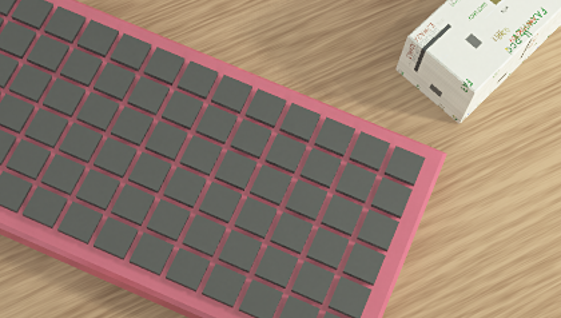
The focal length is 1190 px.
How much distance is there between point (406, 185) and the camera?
59.8cm

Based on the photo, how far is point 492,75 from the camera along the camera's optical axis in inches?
23.70

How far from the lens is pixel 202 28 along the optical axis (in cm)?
64.1

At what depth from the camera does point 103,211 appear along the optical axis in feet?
1.897

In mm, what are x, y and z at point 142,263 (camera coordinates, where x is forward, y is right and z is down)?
(566, -66, 50)

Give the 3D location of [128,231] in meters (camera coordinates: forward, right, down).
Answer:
(0.572, -0.073, 0.035)

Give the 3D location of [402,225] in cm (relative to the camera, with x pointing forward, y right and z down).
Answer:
(58.9, 6.0, 3.2)

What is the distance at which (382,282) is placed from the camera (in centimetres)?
57.6

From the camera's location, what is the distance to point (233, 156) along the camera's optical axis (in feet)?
1.945

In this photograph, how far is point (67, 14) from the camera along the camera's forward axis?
2.028 feet

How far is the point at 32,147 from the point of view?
586mm

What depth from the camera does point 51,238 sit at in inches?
22.46
